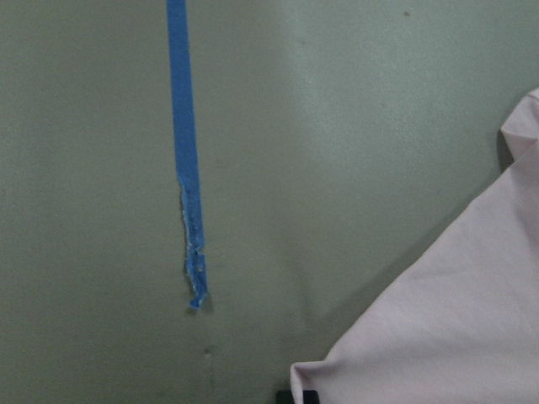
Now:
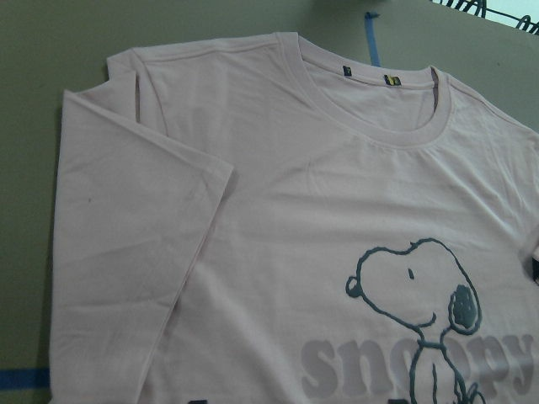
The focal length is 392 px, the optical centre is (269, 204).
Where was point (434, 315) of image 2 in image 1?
out of view
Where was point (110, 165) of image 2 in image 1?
out of view
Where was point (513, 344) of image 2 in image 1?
out of view
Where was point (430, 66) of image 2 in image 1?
out of view
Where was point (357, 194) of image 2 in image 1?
out of view
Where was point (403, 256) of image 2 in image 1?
out of view
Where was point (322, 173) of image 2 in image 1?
out of view
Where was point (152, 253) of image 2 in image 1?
out of view
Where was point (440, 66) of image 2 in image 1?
out of view
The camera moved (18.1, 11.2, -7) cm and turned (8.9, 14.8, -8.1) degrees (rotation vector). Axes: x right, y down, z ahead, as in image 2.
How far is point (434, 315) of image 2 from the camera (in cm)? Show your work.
Match in image 1: out of view, so can't triangulate
Estimated depth ≈ 30.2 cm
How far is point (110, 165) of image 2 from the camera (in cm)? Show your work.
Match in image 1: out of view, so can't triangulate
Estimated depth ≈ 25.9 cm
